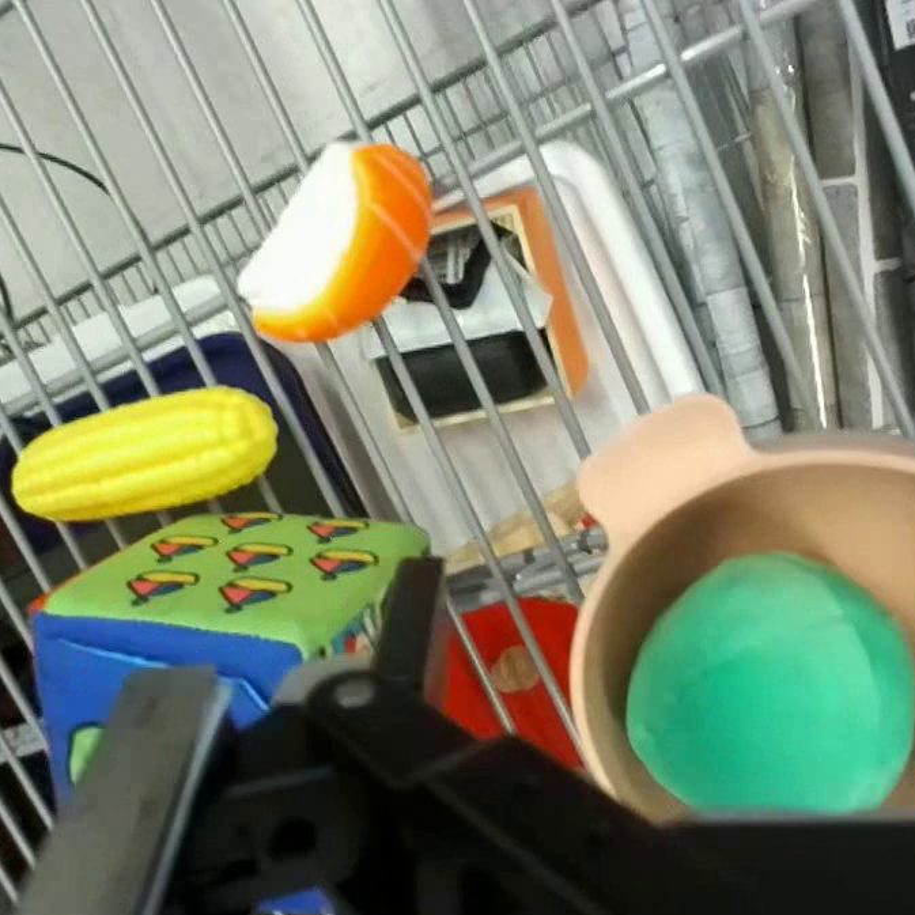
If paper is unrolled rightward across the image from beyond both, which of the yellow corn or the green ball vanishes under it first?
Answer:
the yellow corn
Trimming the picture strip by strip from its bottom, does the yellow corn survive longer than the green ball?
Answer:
yes
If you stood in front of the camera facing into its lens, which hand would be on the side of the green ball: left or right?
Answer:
left
